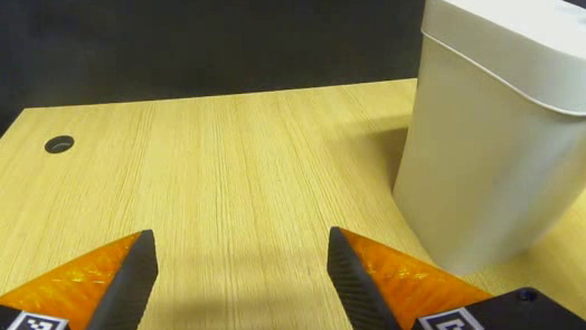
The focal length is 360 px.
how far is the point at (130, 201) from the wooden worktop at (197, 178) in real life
It comes to 98 millimetres.
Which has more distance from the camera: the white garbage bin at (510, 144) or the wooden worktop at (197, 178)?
The wooden worktop sits farther back.
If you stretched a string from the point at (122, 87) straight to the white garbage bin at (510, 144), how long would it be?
My estimate is 514 millimetres.
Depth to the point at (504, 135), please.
240 millimetres from the camera.
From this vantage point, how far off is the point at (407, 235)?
431 millimetres or so.
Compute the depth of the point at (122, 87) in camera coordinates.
Looks like 495 millimetres.
